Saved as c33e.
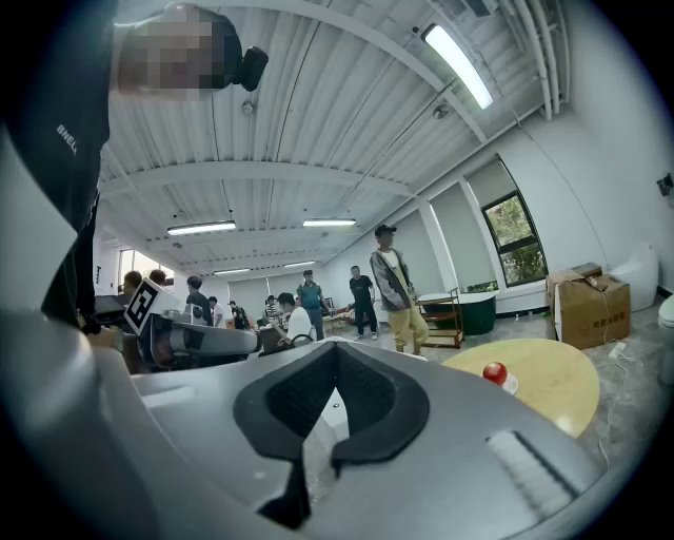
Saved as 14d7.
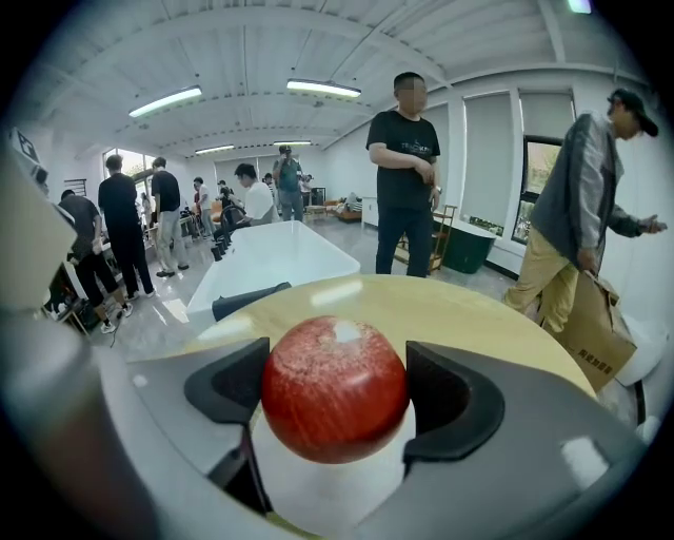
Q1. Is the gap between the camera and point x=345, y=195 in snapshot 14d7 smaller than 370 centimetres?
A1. No

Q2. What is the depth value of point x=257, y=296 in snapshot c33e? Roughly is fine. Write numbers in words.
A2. Five hundred forty-one centimetres

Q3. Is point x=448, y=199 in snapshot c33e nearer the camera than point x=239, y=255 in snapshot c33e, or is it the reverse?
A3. Point x=448, y=199 in snapshot c33e

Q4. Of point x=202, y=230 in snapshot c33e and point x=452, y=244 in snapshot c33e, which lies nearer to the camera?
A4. Point x=202, y=230 in snapshot c33e

